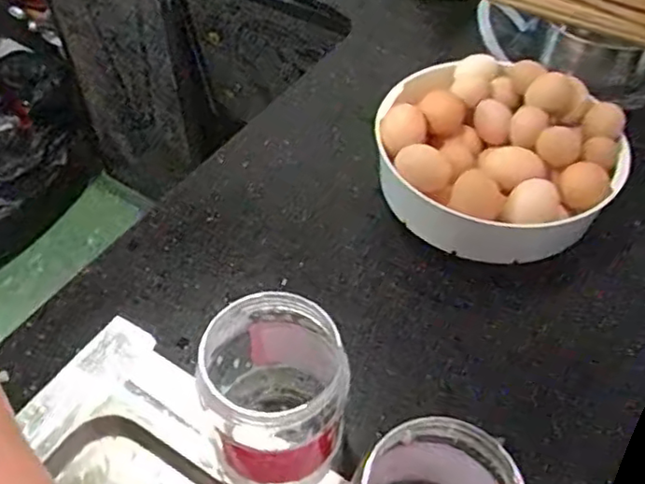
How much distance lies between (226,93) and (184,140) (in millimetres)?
197

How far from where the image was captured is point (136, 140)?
1.413 metres

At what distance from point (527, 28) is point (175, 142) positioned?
32.64 inches

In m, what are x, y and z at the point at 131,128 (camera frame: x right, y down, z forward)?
(-0.412, -0.244, 1.382)

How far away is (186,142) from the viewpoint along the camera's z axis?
4.389 feet

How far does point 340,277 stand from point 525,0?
34.7 centimetres

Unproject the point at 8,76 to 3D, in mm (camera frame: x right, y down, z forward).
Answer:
(-802, -423, 1638)

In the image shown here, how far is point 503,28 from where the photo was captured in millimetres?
730

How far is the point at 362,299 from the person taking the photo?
0.571 meters

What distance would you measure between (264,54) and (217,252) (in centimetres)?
54.8

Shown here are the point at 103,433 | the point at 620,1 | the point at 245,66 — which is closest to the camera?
the point at 103,433

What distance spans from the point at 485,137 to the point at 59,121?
1347mm

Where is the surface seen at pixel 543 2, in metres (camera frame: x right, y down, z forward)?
(0.225, -0.243, 0.654)

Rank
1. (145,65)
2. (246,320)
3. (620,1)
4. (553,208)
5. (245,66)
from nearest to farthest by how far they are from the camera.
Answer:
1. (246,320)
2. (553,208)
3. (620,1)
4. (245,66)
5. (145,65)

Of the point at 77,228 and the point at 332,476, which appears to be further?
the point at 77,228

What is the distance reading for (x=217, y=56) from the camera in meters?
1.122

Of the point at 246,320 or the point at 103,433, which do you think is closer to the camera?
the point at 246,320

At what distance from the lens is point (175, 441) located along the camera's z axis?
0.474 m

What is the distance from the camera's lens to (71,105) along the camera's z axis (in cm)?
163.3

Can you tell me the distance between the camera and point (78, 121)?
163.9cm

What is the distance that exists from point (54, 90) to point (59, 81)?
2.4 centimetres

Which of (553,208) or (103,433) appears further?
(553,208)

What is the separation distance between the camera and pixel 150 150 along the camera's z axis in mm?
1424
